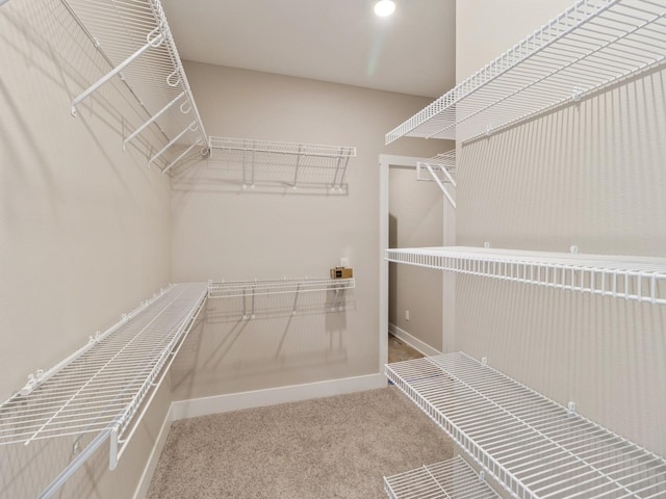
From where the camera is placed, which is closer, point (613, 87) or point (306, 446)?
point (613, 87)

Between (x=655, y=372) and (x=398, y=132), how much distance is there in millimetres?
1025

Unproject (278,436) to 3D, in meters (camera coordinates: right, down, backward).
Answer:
(-0.35, 1.21, -2.00)

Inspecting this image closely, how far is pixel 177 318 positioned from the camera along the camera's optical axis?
4.24ft

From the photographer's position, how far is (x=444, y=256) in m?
0.85

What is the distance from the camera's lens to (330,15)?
66.6 inches

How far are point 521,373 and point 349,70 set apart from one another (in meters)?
2.19

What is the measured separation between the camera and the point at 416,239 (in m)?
3.57

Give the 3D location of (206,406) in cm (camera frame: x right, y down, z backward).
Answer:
(-91, 114, -224)

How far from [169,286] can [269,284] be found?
2.19 feet

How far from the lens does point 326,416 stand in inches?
87.3

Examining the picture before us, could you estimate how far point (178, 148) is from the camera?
2168mm

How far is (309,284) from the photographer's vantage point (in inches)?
96.0

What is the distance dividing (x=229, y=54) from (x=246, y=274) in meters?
1.51

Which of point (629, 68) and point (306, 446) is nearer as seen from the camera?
point (629, 68)

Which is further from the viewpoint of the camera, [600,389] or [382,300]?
[382,300]

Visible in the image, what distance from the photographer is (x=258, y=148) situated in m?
2.29

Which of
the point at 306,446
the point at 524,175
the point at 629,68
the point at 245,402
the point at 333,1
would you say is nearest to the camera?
the point at 629,68

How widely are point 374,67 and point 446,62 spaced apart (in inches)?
19.9

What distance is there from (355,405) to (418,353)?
1.34 m

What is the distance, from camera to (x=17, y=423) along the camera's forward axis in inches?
24.6

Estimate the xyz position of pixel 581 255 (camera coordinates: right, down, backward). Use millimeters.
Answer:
(640, 15, -798)

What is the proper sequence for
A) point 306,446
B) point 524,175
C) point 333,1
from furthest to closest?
point 306,446, point 333,1, point 524,175
